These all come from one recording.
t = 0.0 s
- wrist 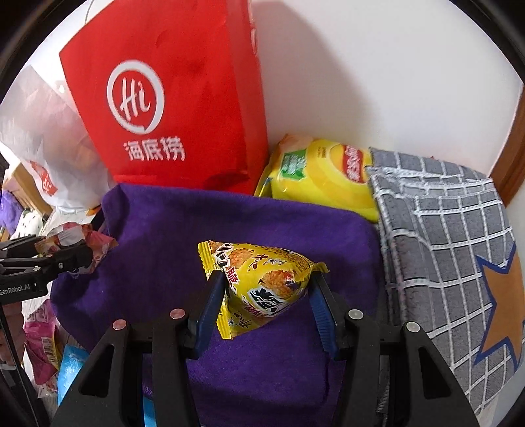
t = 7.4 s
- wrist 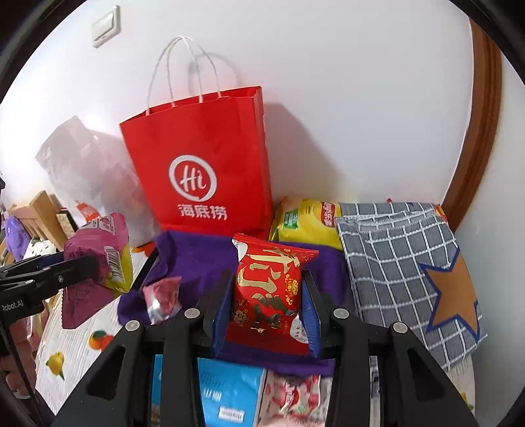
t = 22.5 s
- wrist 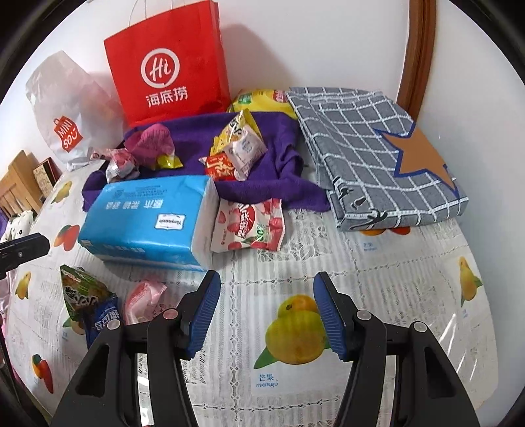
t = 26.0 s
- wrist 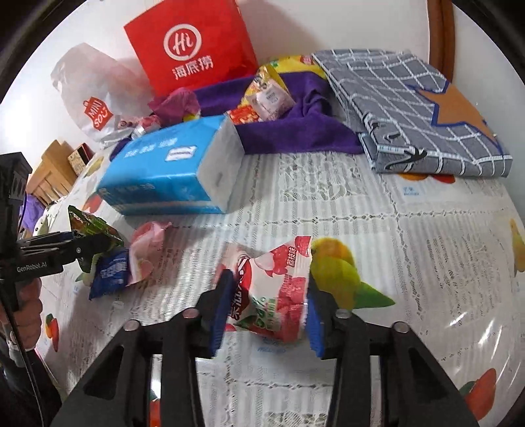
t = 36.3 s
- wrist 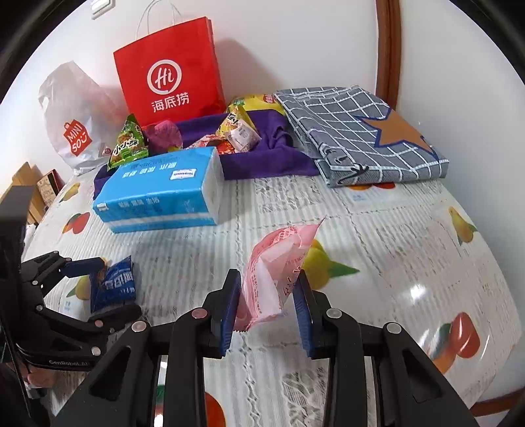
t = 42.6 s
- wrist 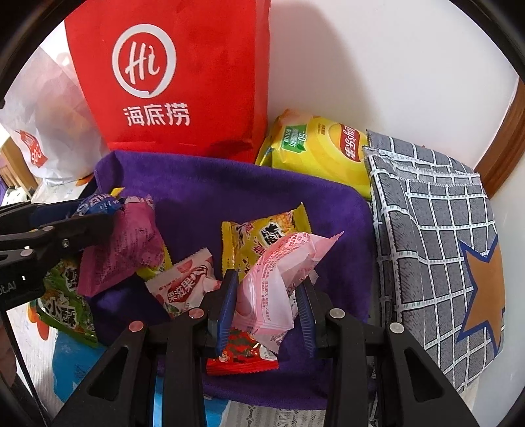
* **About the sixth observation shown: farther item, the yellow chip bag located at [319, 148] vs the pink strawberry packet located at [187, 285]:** The yellow chip bag.
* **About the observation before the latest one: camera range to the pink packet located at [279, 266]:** 9.2 cm.
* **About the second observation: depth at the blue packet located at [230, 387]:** 15.8 cm.
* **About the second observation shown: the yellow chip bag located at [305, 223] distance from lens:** 36.5 cm.
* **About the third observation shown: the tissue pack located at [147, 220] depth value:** 15.7 cm.
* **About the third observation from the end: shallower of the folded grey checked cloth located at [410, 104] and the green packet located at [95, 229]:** The green packet.
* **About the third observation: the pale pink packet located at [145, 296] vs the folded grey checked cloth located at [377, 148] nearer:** The pale pink packet.
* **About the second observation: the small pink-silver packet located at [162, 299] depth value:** 25.0 cm.
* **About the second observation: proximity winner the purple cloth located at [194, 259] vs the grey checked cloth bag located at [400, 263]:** The grey checked cloth bag.
